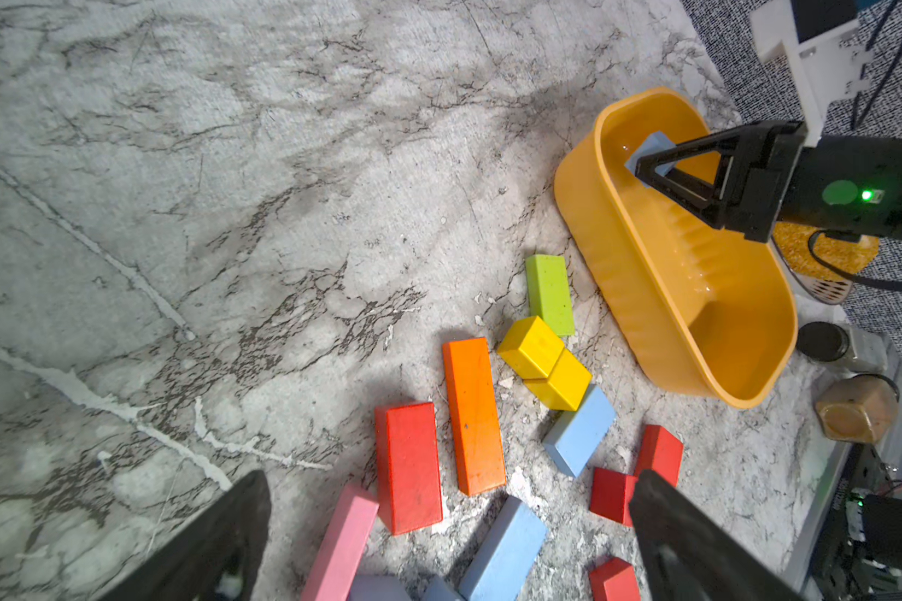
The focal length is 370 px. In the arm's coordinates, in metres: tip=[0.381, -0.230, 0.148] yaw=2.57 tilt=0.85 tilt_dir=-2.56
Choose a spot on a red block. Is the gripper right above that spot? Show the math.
Red block: pixel (407, 467)
Going straight down, the gripper lands at: (347, 437)
Gap right in the picture: about 0.026 m
Gap up in the picture: about -0.013 m
Picture right, in the arm's axes = (cos(yaw), sin(yaw)) = (cos(2.57), sin(2.57)) = (-0.841, 0.541)
Picture up, in the arm's axes = (-sin(yaw), cos(yaw)) = (-0.541, -0.841)
Move = gap right * picture right + gap up * picture up = 0.026 * (-0.841, 0.541) + (-0.013) * (-0.541, -0.841) = (-0.015, 0.025) m
Goal = tip + move = (0.381, -0.230) + (-0.015, 0.025) = (0.366, -0.205) m
Distance to move = sqrt((-0.015)^2 + 0.025^2) = 0.029 m
Lined up (within 0.02 m)? 0.029 >= 0.02, so no
